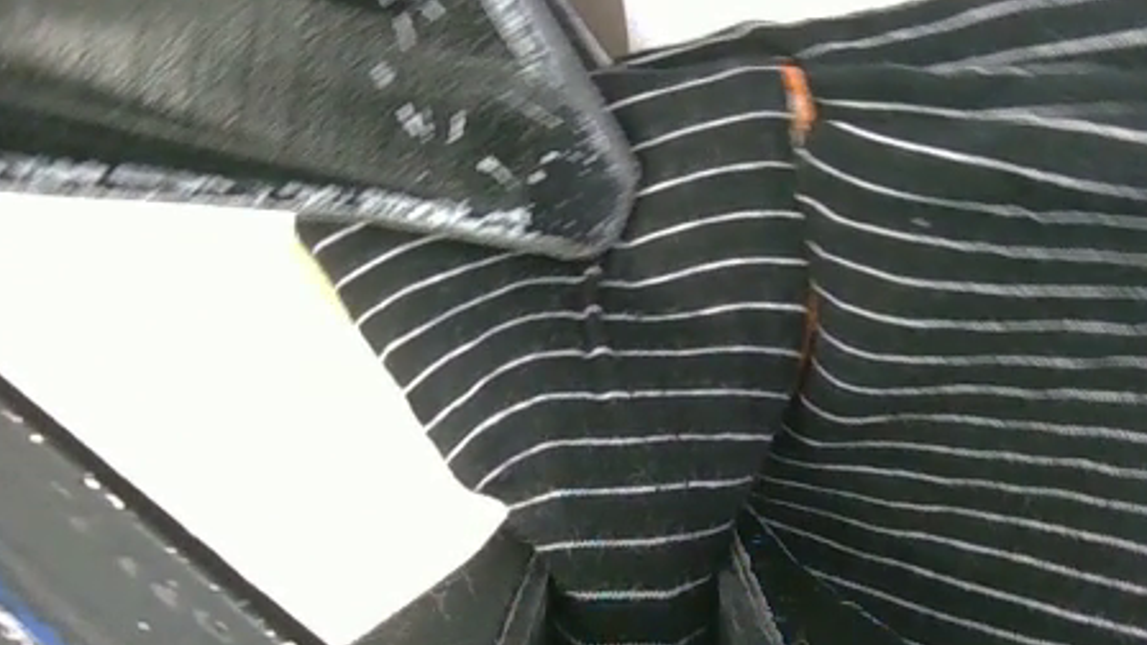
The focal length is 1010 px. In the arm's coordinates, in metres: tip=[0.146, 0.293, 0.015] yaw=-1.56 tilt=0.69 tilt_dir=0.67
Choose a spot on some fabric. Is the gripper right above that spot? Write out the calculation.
Fabric: at (1107, 436)
Going straight down, the gripper lands at: (664, 480)
Error right in the picture ~ 0.061 m
Error up in the picture ~ 0.023 m
Picture right, in the arm's axes = (cos(yaw), sin(yaw)) = (cos(-1.56), sin(-1.56)) = (0.011, -1.000)
Picture up, in the arm's axes = (-sin(yaw), cos(yaw)) = (1.000, 0.011)
Move = error right * picture right + error up * picture up = 0.061 * (0.011, -1.000) + 0.023 * (1.000, 0.011) = (0.024, -0.061) m
New position = tip + move = (0.146, 0.293) + (0.024, -0.061) = (0.170, 0.232) m
Length of the move = sqrt(0.024**2 + (-0.061)**2) = 0.066 m
Lined up (within 0.02 m)? 0.066 >= 0.02, so no
